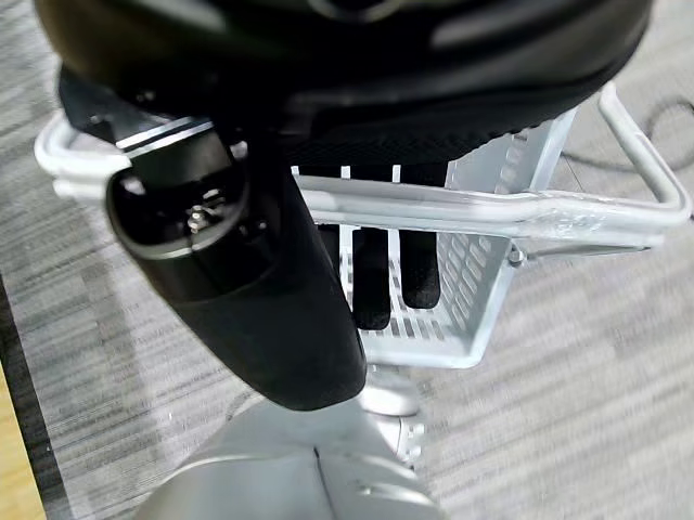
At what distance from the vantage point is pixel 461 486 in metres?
0.586

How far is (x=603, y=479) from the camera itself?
1.884 ft

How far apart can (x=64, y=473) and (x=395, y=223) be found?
89.0 centimetres

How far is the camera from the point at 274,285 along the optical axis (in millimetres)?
59

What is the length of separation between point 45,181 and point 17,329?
0.335 m

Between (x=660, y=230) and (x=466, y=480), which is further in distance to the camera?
(x=466, y=480)

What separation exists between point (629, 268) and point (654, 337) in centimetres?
13.3

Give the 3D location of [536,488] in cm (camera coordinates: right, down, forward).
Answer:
(33.4, 38.7, 57.9)

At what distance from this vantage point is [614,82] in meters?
0.659

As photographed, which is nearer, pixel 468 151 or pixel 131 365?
pixel 468 151

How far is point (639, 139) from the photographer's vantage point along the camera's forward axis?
190 millimetres

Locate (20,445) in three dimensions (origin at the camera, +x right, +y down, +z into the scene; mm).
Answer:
(-582, 314, 571)

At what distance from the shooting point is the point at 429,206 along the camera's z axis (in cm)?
11.3

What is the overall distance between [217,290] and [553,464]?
29.14 inches

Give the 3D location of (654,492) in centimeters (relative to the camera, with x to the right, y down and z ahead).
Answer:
(54.2, 39.4, 56.6)

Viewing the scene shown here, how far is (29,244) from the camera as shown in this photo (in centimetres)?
72.3

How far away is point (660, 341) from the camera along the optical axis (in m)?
0.598

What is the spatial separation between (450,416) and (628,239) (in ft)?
1.763

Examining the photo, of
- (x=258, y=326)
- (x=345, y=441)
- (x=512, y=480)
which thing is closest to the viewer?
(x=258, y=326)

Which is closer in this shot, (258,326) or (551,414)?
(258,326)

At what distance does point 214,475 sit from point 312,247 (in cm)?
17.3

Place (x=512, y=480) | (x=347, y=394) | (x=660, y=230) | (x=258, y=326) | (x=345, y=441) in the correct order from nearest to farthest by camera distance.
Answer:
1. (x=258, y=326)
2. (x=347, y=394)
3. (x=660, y=230)
4. (x=345, y=441)
5. (x=512, y=480)

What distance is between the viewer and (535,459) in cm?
58.6
